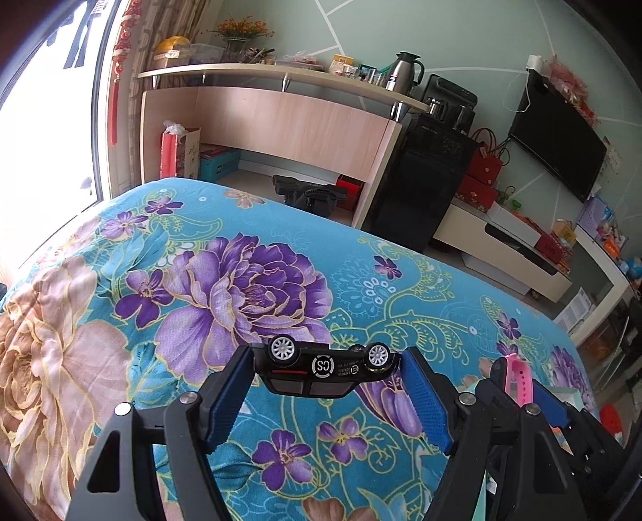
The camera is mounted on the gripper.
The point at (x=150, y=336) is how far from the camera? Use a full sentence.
The distance from the camera to the point at (x=150, y=336) is 7.1 inches.

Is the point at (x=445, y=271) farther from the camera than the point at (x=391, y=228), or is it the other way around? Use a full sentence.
Checking the point at (x=445, y=271) against the point at (x=391, y=228), the farther from the camera turns out to be the point at (x=391, y=228).

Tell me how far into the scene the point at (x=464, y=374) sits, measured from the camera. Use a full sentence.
The scene depth at the point at (x=464, y=374) is 9.8 inches.

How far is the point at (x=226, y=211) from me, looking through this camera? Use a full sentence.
The range from the camera to the point at (x=226, y=211) is 13.8 inches.

